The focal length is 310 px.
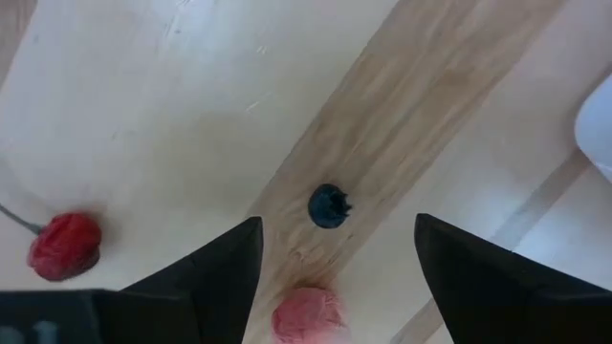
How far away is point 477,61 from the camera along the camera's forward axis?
0.103 metres

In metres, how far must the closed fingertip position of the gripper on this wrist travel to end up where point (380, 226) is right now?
0.021

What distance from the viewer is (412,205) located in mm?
119

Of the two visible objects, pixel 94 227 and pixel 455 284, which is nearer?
pixel 455 284

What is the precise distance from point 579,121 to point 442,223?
67 millimetres

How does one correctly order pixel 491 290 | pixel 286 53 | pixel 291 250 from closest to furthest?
pixel 491 290 → pixel 286 53 → pixel 291 250

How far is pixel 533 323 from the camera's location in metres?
0.057

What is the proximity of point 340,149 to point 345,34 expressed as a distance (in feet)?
0.123

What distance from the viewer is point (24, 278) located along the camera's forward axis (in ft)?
0.388

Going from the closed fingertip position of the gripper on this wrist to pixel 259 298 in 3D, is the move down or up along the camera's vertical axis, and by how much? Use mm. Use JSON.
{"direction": "down", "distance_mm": 32}

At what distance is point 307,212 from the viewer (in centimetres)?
11.7

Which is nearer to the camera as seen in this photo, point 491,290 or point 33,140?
point 491,290

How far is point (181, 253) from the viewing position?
11.9 cm

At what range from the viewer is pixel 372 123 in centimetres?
10.8

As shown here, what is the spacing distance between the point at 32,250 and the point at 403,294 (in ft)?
0.457

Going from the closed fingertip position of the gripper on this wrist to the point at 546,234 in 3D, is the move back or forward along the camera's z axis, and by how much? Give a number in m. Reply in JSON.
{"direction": "forward", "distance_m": 0.019}

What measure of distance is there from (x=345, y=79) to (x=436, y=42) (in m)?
0.032

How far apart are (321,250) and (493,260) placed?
66mm

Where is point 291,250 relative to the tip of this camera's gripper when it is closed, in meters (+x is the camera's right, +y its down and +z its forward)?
(-0.017, 0.011, 0.013)

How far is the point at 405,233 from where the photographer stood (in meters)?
0.123

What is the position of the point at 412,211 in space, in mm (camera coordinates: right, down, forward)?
(40, 14, 120)

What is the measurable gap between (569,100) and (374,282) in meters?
0.100

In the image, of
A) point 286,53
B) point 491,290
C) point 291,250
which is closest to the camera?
point 491,290

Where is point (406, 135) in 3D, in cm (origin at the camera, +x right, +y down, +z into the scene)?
(3.5, -1.4, 11.0)

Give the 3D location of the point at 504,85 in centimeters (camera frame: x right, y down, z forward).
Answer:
(6.8, -3.1, 10.7)

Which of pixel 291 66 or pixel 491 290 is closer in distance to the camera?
pixel 491 290

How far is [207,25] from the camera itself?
0.094 metres
